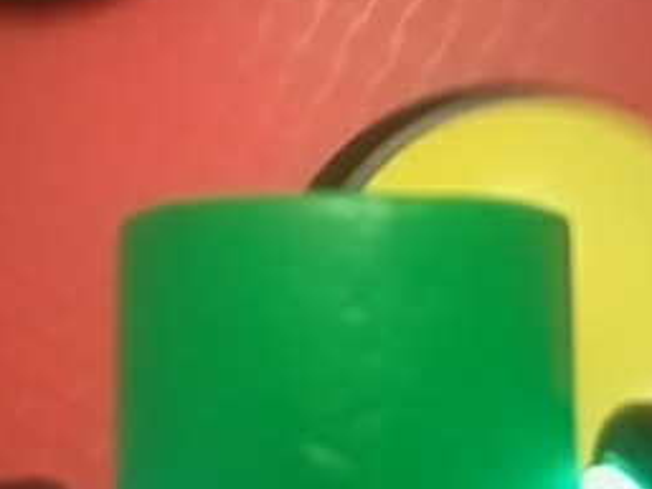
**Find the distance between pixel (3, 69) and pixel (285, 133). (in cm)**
6.0 centimetres

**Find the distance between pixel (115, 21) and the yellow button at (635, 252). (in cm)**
11.1 centimetres

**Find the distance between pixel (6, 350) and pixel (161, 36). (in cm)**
7.1 centimetres

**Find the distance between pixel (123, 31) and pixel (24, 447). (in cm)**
8.6 centimetres

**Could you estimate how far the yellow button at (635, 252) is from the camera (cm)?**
13.1 centimetres

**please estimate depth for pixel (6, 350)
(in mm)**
167 millimetres

